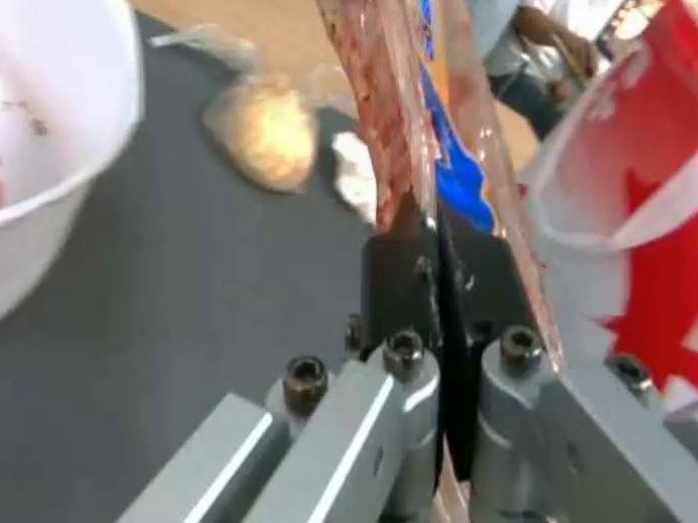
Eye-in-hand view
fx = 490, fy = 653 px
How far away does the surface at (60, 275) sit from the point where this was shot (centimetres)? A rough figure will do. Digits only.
29
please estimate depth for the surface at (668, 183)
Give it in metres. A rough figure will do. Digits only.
0.33
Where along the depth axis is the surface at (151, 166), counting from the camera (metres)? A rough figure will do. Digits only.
0.37
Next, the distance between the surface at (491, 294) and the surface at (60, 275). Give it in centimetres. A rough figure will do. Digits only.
27
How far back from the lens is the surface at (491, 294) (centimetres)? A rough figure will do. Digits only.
11
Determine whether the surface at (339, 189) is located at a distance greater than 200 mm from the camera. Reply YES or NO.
YES.
